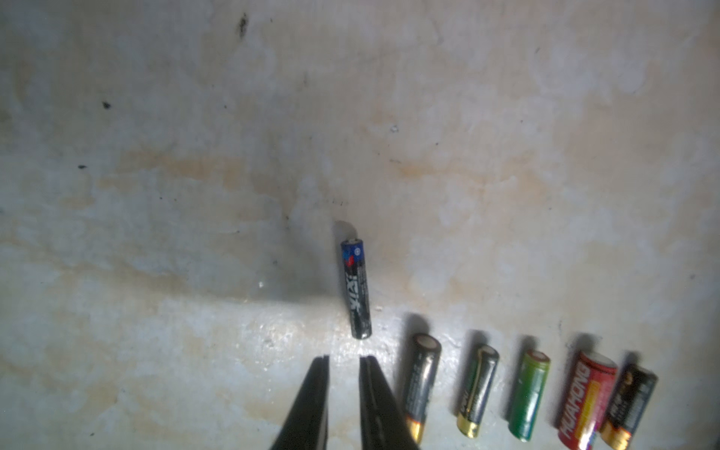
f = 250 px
In the comparison between the surface at x=566, y=80 and the surface at x=299, y=436, the closer to the camera is the surface at x=299, y=436.
Measured from the camera, the surface at x=158, y=303 is 11.5 cm away.
From the viewpoint of this photo, the surface at x=566, y=26 is 10.7 cm away.
Taking depth into account, the surface at x=158, y=303 and the surface at x=299, y=436 are 9.3 cm apart.
The surface at x=206, y=296 and the surface at x=145, y=200 sit about 4.7 cm from each other.
The surface at x=206, y=296 has a depth from the camera of 11.6 cm.
